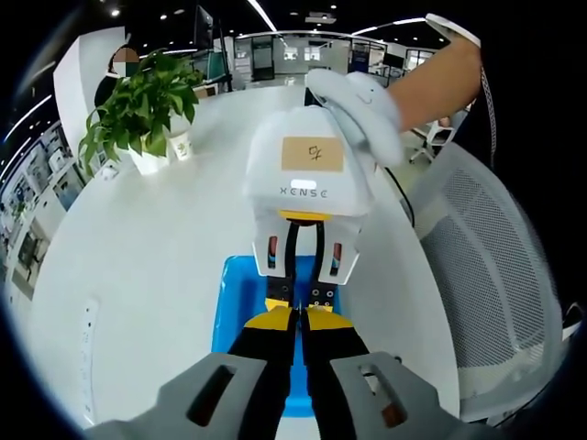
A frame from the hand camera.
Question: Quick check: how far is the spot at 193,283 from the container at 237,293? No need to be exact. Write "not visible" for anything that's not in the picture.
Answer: 0.08m

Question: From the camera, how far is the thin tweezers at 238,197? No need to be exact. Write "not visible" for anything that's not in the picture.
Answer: not visible

